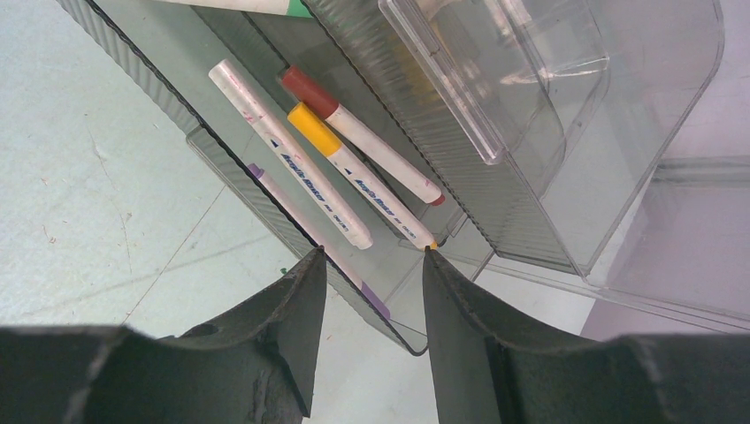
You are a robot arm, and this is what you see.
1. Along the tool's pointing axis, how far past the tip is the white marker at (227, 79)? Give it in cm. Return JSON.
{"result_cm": 7.6}
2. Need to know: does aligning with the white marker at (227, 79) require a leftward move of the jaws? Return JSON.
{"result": true}
